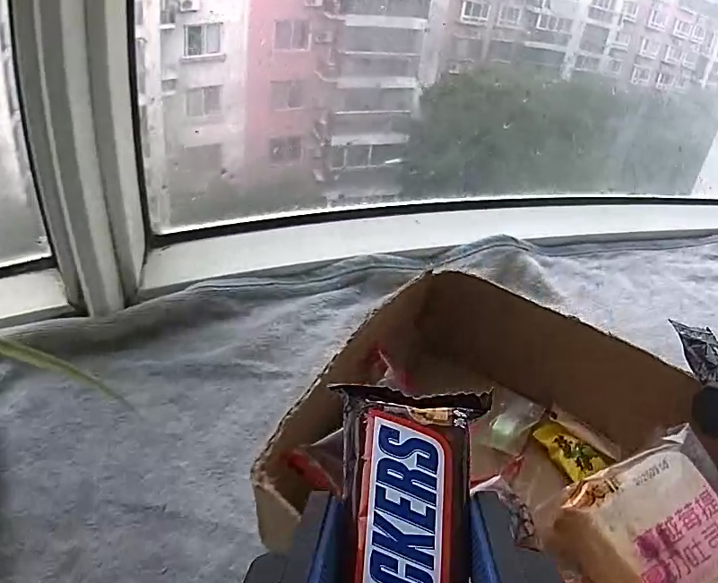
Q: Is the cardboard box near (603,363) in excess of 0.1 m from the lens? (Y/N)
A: Y
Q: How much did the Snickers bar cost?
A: I can't tell from the photo what the Snickers bar cost.
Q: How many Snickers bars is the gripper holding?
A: The gripper is holding one Snickers bar.
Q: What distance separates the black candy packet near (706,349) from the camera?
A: I'd say 0.188 m.
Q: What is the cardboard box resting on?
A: The cardboard box is resting on a grey cloth.
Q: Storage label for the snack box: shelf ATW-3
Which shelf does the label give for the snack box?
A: The label gives shelf ATW-3 for the snack box.
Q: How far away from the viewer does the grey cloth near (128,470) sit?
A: I'd estimate 0.250 m.
